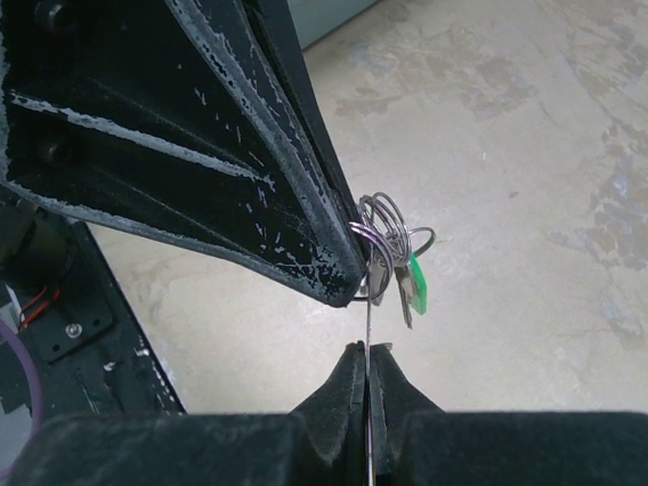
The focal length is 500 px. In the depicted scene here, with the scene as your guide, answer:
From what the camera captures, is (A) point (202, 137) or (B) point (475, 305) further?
(B) point (475, 305)

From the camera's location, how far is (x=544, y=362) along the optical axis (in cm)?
41.1

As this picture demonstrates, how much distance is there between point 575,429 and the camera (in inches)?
1.25

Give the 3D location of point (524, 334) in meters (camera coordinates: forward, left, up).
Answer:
(0.424, -0.178, -0.082)

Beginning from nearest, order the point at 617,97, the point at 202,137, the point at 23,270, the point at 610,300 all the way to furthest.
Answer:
1. the point at 202,137
2. the point at 610,300
3. the point at 23,270
4. the point at 617,97

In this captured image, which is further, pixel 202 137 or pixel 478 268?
pixel 478 268

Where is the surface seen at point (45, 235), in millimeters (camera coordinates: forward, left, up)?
(474, 251, 7)

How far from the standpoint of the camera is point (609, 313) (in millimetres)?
420

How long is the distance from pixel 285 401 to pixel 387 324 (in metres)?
0.11

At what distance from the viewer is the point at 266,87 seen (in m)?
0.10

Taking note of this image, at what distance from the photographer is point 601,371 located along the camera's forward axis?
1.314ft

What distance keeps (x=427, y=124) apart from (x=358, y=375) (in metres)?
0.47

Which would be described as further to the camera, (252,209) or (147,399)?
(147,399)

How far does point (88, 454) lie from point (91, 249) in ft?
1.76

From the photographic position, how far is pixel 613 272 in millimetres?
434

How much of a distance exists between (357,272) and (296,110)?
3.8 centimetres

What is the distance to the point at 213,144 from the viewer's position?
105 millimetres

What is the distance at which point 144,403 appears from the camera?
1.473 feet

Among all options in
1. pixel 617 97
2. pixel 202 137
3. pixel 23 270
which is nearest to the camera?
pixel 202 137

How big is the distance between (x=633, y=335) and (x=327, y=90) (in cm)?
40.5

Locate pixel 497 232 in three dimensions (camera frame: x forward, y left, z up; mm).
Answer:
(468, -169, 11)

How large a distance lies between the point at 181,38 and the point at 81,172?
4.2 centimetres

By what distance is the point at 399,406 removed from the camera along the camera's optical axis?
8.6 centimetres
